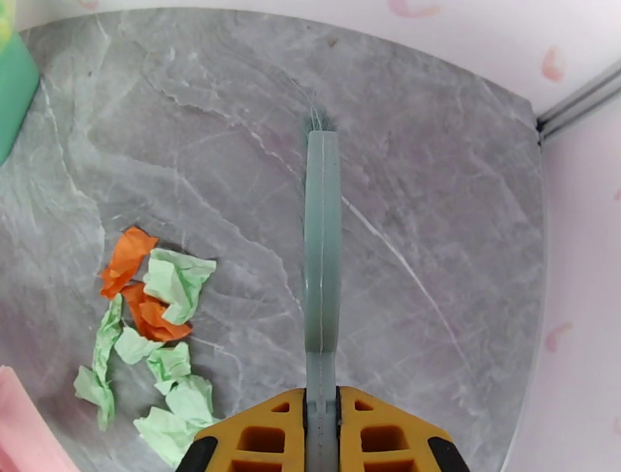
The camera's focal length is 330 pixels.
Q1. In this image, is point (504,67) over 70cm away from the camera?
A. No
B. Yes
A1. A.

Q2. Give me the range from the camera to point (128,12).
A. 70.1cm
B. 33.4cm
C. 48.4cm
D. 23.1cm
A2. B.

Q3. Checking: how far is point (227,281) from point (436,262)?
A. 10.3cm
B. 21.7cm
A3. B.

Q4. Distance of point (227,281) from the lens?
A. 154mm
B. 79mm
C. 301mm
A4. C.

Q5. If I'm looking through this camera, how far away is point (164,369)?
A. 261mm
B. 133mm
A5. A.

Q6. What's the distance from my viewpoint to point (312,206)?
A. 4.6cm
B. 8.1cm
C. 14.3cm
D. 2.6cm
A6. B.

